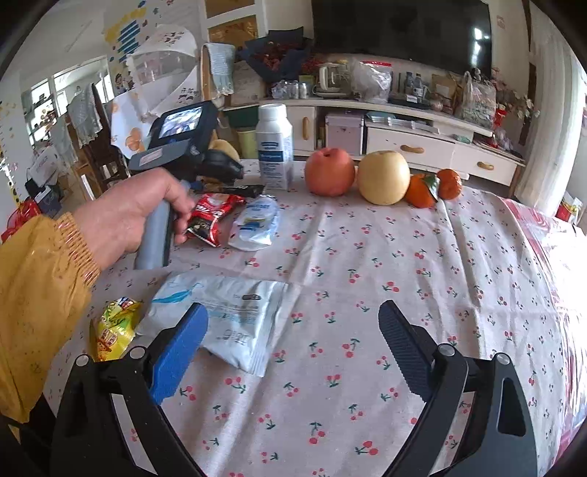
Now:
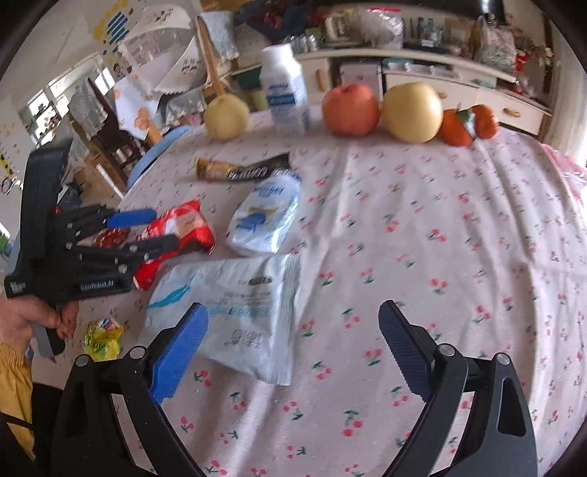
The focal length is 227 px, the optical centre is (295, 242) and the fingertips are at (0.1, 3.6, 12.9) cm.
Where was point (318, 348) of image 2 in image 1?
[289, 372]
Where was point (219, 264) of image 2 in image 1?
[219, 279]
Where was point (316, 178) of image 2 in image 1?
[293, 232]
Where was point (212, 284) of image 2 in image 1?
[211, 294]
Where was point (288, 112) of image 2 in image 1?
[275, 168]
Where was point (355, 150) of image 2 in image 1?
[329, 209]
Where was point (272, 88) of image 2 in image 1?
[264, 144]
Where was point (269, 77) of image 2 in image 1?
[263, 133]
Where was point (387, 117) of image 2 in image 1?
[361, 181]
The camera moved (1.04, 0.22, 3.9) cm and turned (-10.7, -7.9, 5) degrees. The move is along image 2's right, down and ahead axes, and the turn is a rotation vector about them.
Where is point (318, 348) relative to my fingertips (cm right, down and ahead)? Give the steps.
Match in image 1: (289, 372)
Lens distortion: too large to triangulate
Estimated depth ≈ 13.6 cm
Right of the camera ≈ 1.5 cm
Down from the camera ≈ 6.9 cm
Offset = (right, down, depth) - fingertips = (1.5, 6.9, 13.6) - (0.1, 3.6, 12.9) = (1.4, 3.3, 0.7) cm
Between the fingers? no
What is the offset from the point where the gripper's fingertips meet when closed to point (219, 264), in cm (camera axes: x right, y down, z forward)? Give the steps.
Match in image 1: (219, 279)
Lens distortion: too large to triangulate
Estimated depth ≈ 17.8 cm
Right of the camera ≈ -6.2 cm
Down from the camera ≈ 1.8 cm
Offset = (right, down, depth) - fingertips = (-6.2, 1.8, 17.8) - (0.1, 3.6, 12.9) = (-6.3, -1.8, 4.9) cm
Between the fingers? no
